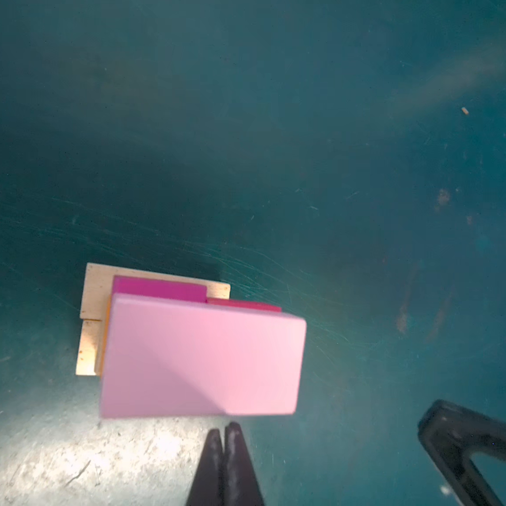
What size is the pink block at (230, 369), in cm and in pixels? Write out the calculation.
Actual span ≈ 5.9 cm
Opposite edges: (105, 354), (299, 378)
Span in the image = √((299 − 105)² + (378 − 354)²) = 195 px
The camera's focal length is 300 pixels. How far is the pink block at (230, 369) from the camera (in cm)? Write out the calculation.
Depth = focal length × actual span ÷ span in the image = 300 × 5.9 ÷ 195 = 9.1 cm
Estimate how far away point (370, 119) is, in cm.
22.0
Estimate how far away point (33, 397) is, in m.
0.14
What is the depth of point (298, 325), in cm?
9.7
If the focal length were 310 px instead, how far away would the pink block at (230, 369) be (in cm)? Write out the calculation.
Depth = focal length × actual span ÷ span in the image = 310 × 5.9 ÷ 195 = 9.4 cm
